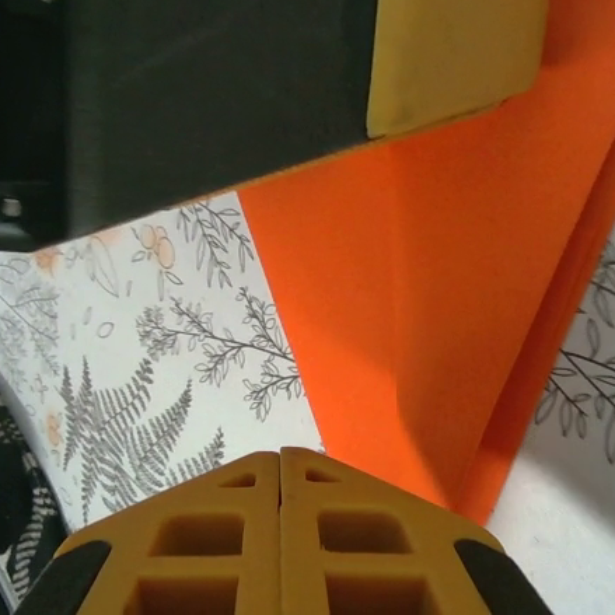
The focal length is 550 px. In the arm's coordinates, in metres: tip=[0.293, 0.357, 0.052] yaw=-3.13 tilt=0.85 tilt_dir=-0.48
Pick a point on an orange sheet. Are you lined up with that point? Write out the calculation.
Orange sheet: at (430, 258)
Going straight down, the gripper lands at: (392, 427)
Error right in the picture ≈ 0.008 m
Error up in the picture ≈ 0.036 m
Picture right, in the arm's axes = (cos(yaw), sin(yaw)) = (cos(-3.13), sin(-3.13)) = (-1.000, -0.012)
Picture up, in the arm's axes = (-sin(yaw), cos(yaw)) = (0.012, -1.000)
Move = error right × picture right + error up × picture up = 0.008 × (-1.000, -0.012) + 0.036 × (0.012, -1.000) = (-0.008, -0.036) m
New position = tip + move = (0.293, 0.357) + (-0.008, -0.036) = (0.285, 0.321) m
Length of the move = √((-0.008)² + (-0.036)²) = 0.037 m
Lined up (within 0.02 m)? 0.037 ≥ 0.02, so no
